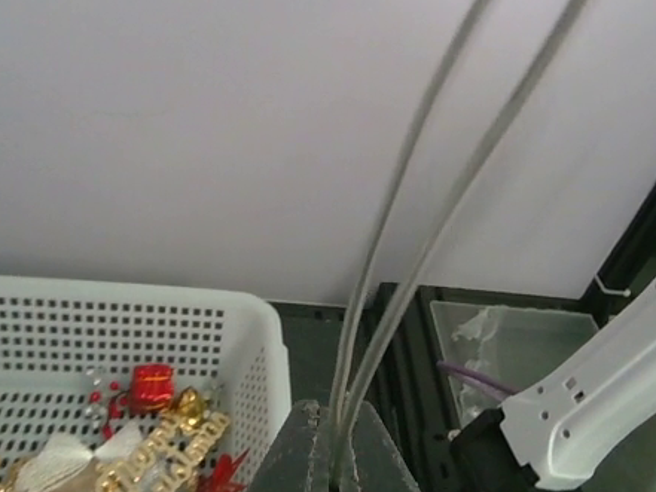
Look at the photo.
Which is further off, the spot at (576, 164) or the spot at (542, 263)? The spot at (542, 263)
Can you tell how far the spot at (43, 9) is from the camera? ~49.6 centimetres
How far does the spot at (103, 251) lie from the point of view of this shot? ~67.1 centimetres
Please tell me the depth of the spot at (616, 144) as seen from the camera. ~63.3 centimetres
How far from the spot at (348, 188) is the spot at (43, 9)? ~33.6 centimetres
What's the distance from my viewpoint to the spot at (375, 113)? ~58.5 centimetres
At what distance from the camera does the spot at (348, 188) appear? ~64.2 centimetres
